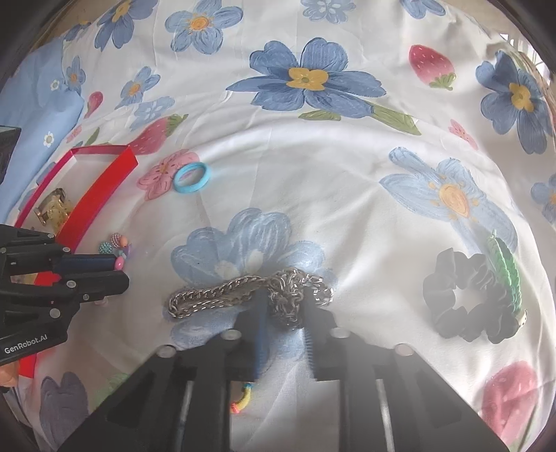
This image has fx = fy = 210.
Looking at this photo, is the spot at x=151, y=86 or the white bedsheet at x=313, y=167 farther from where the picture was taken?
The spot at x=151, y=86

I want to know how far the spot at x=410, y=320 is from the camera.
10.3 cm

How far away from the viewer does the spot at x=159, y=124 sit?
27.7 cm

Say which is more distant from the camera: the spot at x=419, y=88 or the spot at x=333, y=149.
The spot at x=419, y=88

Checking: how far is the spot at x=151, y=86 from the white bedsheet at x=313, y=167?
48.6 cm

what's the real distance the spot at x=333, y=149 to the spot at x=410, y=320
17.0 cm

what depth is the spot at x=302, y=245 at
13.9 cm

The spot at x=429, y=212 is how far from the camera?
14.5 cm

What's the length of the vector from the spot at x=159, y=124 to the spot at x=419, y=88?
50.0 cm

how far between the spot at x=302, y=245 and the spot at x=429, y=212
11.2 cm

